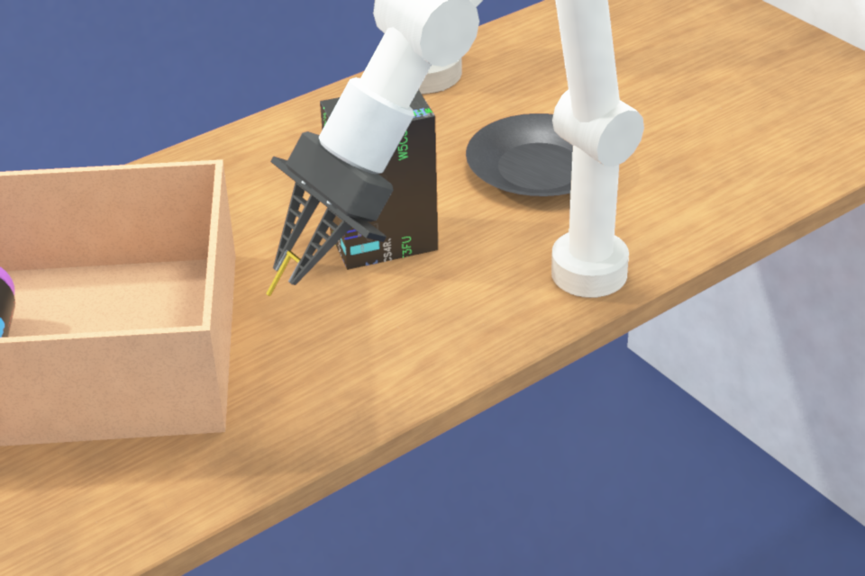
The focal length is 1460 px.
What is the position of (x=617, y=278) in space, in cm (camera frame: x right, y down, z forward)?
(18.2, -0.9, 144.3)

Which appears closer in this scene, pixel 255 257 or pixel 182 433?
pixel 182 433

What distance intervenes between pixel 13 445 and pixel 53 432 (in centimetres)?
3.9

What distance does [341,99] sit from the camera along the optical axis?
1169mm

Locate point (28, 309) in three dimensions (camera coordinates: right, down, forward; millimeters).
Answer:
(-400, 21, 1451)

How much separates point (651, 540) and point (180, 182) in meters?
1.04

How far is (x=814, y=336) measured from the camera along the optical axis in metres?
2.10

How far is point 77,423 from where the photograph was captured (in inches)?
50.99

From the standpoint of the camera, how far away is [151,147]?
302.6 centimetres

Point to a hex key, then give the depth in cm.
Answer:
(281,269), 121.6 cm

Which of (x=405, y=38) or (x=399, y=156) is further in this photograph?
(x=399, y=156)

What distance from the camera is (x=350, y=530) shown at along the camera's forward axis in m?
2.20

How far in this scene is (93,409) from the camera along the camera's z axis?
128.6cm

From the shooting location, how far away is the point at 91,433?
1.30 meters

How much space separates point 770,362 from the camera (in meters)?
2.21

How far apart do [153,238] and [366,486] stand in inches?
34.48

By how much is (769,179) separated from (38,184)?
2.539 ft

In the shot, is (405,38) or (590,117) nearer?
(405,38)
